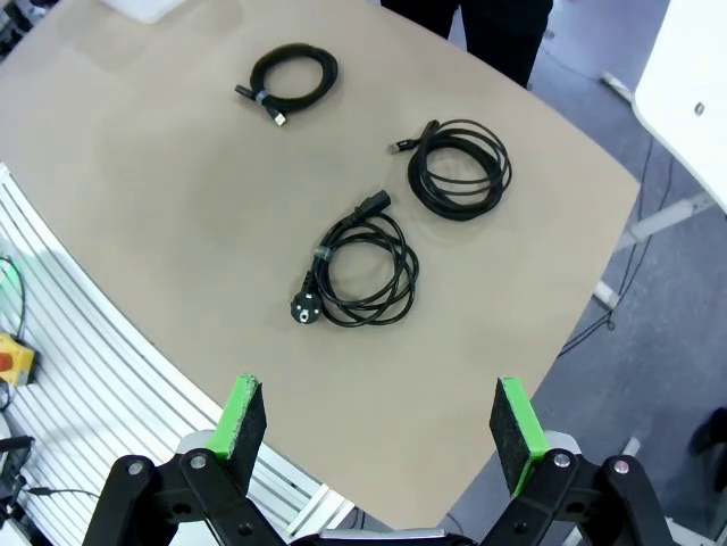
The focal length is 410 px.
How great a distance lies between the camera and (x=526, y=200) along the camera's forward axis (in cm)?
51.3

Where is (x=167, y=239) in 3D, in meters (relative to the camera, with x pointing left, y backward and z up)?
(0.257, -0.495, 0.053)

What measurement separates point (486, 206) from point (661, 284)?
1403mm

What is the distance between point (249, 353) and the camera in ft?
1.547

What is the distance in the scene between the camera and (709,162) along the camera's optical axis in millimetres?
556

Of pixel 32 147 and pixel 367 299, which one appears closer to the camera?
pixel 367 299

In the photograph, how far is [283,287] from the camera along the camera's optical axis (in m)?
0.487

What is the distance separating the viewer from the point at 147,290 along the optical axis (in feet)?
1.582

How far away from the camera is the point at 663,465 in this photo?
4.163 ft

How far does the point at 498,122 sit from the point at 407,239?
0.222m

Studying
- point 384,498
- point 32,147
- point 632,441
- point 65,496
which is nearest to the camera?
point 384,498

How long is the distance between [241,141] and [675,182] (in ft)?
6.074

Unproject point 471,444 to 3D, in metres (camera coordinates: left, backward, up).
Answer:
(-0.126, -0.456, -0.194)

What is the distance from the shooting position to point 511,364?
47.4 centimetres

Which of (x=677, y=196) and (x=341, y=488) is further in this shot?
(x=677, y=196)

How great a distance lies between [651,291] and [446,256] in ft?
4.533

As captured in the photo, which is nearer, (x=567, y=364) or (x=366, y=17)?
(x=366, y=17)

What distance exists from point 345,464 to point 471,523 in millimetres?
1157

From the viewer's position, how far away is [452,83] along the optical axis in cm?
54.4

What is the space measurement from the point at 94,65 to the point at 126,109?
0.525 feet

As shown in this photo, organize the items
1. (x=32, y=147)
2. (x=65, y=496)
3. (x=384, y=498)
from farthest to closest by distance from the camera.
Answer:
(x=65, y=496), (x=32, y=147), (x=384, y=498)

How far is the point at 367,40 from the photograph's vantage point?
1.826 ft

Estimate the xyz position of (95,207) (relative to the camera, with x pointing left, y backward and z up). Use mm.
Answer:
(388, -502, 105)
